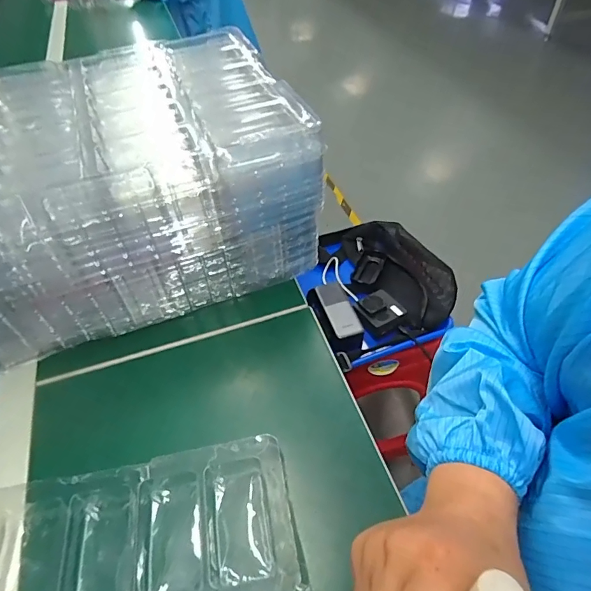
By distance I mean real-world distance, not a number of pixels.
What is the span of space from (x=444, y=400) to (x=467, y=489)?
0.075 meters

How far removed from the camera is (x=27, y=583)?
1.042ft

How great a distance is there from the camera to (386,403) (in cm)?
125.7

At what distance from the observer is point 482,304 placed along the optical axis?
381 mm

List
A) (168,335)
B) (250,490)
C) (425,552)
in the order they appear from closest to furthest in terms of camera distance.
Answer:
(425,552), (250,490), (168,335)

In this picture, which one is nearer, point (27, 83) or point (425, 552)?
point (425, 552)

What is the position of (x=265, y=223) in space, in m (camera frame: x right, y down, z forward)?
(-0.031, -0.074, 0.423)

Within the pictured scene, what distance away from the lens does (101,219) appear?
0.352 metres

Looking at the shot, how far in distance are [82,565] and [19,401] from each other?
0.597 ft

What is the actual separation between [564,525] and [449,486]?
62 mm

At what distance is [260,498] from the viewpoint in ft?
1.151

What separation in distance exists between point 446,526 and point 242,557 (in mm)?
179

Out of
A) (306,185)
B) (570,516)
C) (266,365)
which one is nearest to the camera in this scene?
(570,516)

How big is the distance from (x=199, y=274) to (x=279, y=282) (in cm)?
10.2

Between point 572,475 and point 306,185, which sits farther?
point 306,185

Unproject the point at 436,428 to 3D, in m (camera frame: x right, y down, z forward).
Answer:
(0.104, 0.098, 0.307)

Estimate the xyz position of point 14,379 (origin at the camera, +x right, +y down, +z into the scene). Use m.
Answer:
(-0.292, 0.088, 0.433)

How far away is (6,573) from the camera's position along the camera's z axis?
31.8 centimetres

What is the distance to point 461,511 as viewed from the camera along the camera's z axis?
0.794 ft

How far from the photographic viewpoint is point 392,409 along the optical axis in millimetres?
1253

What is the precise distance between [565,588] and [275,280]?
14.60 inches

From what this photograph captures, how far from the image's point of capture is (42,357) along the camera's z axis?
0.447 meters

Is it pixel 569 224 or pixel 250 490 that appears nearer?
pixel 569 224
